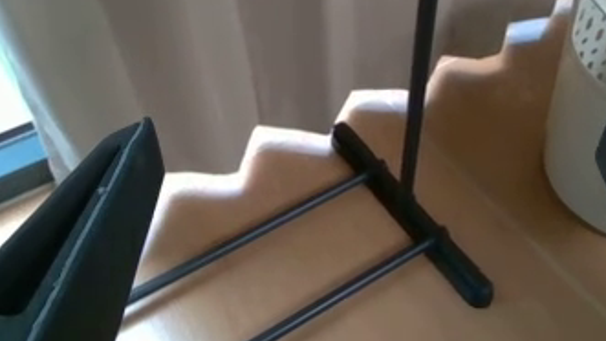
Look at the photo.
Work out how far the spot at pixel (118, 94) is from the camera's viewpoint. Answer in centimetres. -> 77.8 cm
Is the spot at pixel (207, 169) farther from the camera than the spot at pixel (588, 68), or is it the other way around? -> the spot at pixel (207, 169)
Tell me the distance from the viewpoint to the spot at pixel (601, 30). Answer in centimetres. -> 73.3 cm
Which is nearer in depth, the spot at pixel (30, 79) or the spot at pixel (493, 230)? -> the spot at pixel (30, 79)
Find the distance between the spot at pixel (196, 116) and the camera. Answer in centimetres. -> 87.5 cm
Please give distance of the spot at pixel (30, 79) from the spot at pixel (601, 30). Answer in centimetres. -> 68.6 cm
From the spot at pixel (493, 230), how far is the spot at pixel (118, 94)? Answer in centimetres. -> 59.8 cm
